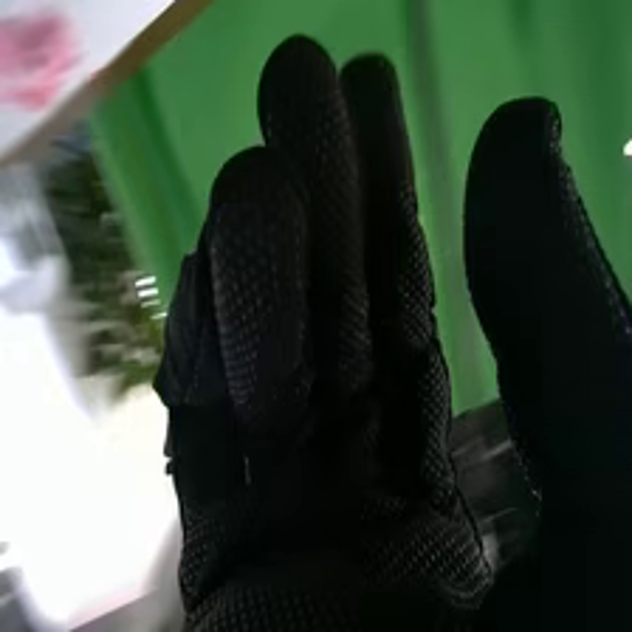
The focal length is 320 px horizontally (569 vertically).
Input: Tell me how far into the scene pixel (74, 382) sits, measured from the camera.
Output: 2.43 m
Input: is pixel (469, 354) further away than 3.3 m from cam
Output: no
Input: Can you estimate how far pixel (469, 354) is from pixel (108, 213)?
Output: 2.59 m
